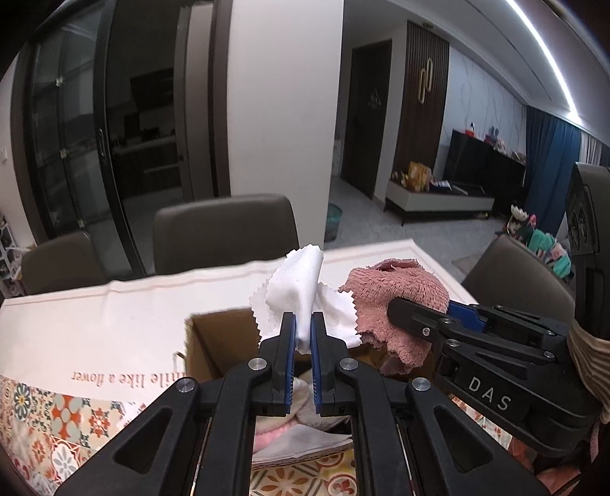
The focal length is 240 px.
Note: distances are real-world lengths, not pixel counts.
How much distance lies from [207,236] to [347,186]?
3.013 meters

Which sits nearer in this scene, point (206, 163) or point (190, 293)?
point (190, 293)

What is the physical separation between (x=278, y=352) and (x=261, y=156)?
1.247 metres

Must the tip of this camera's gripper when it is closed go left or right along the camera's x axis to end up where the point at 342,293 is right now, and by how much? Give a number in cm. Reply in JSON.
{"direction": "right", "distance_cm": 2.6}

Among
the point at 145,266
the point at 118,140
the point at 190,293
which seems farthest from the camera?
the point at 118,140

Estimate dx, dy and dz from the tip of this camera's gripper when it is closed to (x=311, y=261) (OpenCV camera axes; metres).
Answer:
(0.006, -0.034, 0.019)

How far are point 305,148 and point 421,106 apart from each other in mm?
1760

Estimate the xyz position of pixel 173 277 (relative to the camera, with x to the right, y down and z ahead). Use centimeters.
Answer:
(-28.9, 4.1, 46.8)

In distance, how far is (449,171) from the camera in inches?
94.26

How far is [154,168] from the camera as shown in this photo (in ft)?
8.248

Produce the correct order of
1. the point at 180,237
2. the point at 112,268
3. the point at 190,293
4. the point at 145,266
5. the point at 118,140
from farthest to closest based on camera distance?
the point at 118,140 → the point at 145,266 → the point at 112,268 → the point at 180,237 → the point at 190,293

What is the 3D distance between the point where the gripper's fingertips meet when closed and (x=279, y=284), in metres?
0.025

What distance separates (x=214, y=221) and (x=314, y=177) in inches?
36.60

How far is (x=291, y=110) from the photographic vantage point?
3.452 ft

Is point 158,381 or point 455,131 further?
point 455,131

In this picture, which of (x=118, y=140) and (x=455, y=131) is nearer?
(x=455, y=131)

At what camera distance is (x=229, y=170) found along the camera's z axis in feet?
3.799

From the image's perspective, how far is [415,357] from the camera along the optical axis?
126 millimetres

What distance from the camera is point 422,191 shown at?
215.3 cm

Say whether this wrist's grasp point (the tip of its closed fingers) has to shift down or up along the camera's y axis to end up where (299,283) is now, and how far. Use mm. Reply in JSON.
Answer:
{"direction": "up", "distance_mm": 21}

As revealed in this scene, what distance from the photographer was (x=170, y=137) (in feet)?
7.777

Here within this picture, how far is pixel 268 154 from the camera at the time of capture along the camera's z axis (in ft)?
3.846

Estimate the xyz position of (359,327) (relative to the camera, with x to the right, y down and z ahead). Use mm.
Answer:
(35, 42, 138)

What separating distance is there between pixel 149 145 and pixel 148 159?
0.191 meters

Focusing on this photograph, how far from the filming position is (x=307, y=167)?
4.211ft

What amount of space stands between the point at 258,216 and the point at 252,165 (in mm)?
748

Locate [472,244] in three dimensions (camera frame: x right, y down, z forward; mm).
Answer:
(1951, -170, 2167)
